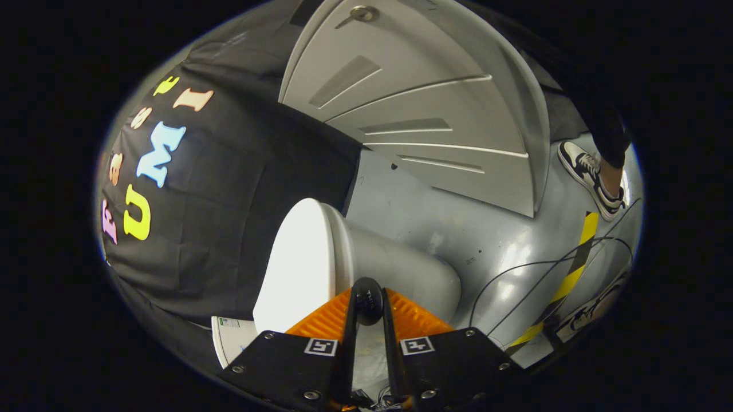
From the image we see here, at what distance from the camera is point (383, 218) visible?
30.01 inches

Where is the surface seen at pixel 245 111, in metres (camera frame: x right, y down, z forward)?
(-0.681, -0.633, 0.692)

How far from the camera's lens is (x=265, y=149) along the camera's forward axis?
0.814 m

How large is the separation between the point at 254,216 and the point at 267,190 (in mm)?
165

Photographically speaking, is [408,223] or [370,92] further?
[408,223]

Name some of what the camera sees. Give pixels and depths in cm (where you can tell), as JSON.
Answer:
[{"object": "small black handle", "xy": [367, 300]}, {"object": "shiny grey floor", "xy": [487, 229], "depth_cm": 42.6}, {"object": "white toilet lid", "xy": [294, 263]}, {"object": "grey panelled door", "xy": [423, 114], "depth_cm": 18.2}, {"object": "grey-white bowl", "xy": [406, 274]}]

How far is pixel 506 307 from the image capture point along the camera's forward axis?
30.2 centimetres

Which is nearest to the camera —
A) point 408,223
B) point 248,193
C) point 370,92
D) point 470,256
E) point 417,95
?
point 417,95

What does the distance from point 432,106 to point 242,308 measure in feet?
4.225

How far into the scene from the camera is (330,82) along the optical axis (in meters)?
0.171

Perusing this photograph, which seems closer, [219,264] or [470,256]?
[470,256]

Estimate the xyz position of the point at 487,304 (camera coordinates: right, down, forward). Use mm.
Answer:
(284, 257, 347)

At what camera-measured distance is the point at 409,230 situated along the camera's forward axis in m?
0.642

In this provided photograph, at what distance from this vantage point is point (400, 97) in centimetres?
16.4

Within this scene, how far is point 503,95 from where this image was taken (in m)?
0.084

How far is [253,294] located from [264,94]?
4.317 ft

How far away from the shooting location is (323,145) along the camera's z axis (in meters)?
1.033

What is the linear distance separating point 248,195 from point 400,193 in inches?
28.76
